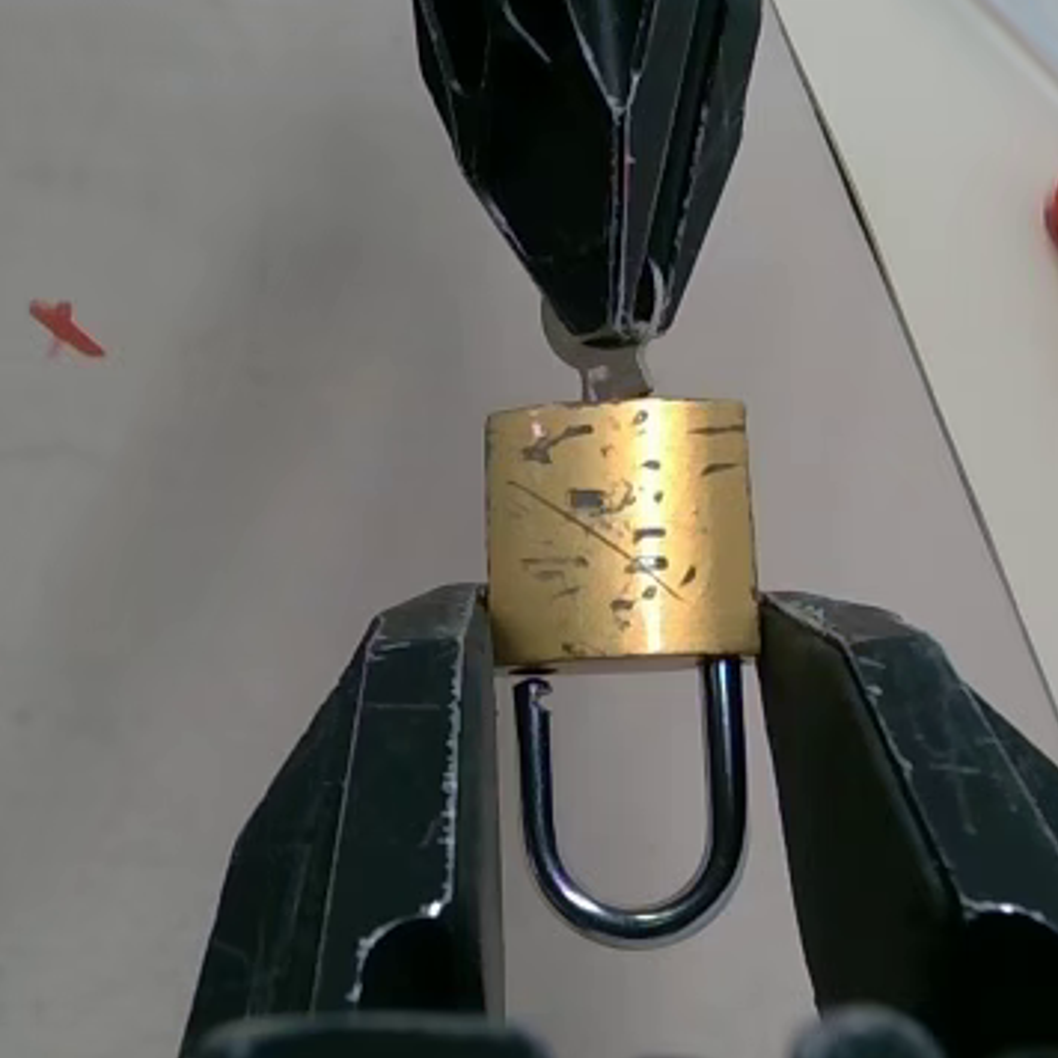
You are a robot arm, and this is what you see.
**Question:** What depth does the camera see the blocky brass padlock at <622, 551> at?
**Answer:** Roughly 10.4 centimeters from the viewpoint.

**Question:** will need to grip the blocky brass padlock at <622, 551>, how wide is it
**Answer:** About 2.4 centimeters across.

